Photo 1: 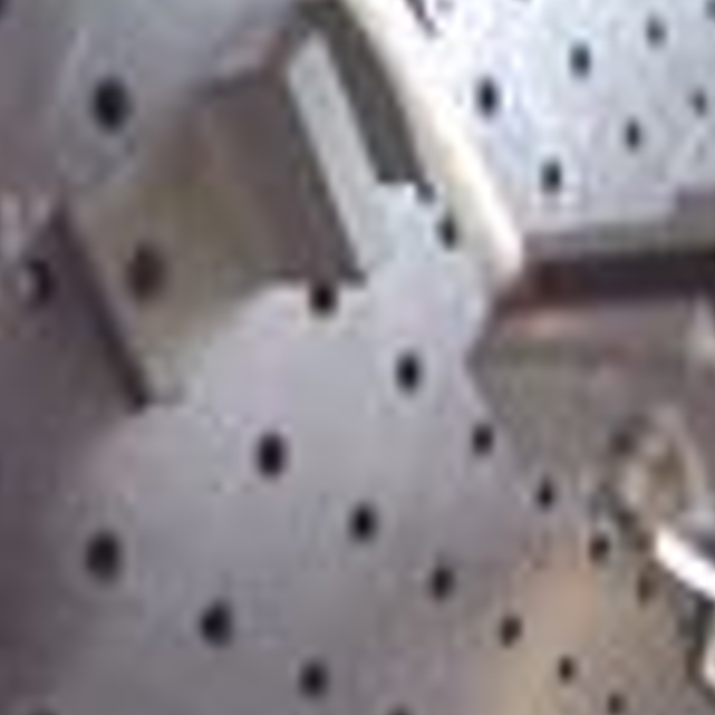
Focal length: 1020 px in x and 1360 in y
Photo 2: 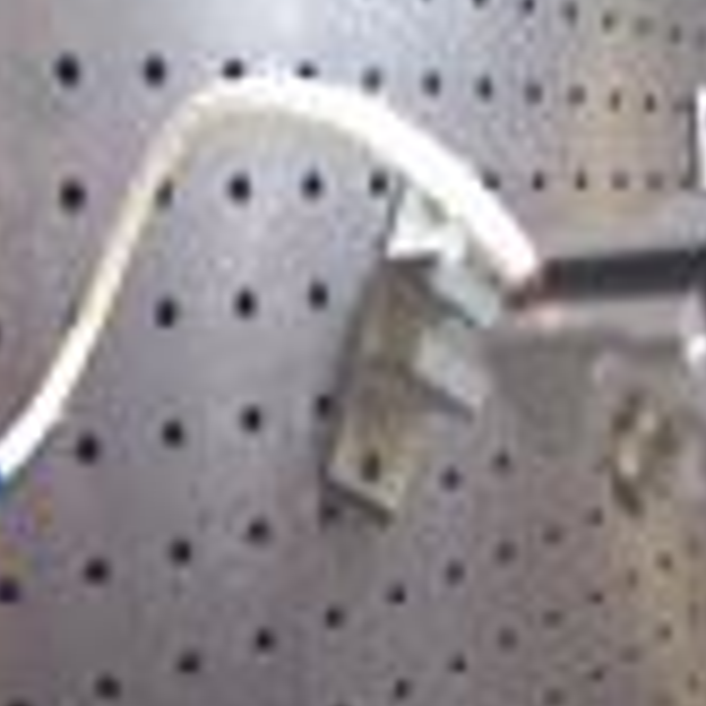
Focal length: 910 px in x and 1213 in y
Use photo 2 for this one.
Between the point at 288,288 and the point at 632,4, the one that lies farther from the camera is the point at 632,4.
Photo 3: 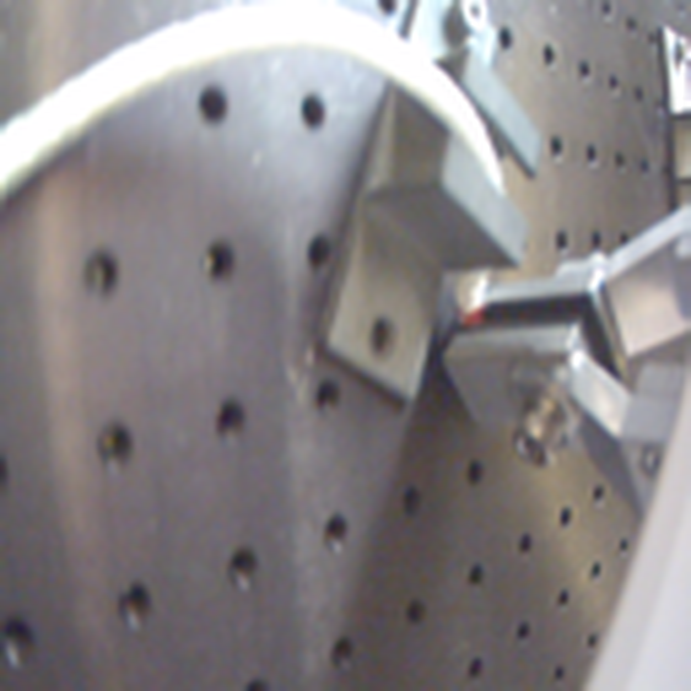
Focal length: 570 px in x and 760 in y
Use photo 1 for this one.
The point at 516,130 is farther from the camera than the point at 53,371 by 67 millimetres.
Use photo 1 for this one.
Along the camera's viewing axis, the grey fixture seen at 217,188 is 168 millimetres out.
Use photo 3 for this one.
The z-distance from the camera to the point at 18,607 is 90 millimetres.
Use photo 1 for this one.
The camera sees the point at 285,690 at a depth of 185 millimetres.
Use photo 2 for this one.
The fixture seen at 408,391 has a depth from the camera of 276 millimetres.
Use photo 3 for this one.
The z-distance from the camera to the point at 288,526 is 125 millimetres.
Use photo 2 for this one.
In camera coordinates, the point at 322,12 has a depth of 267 millimetres.
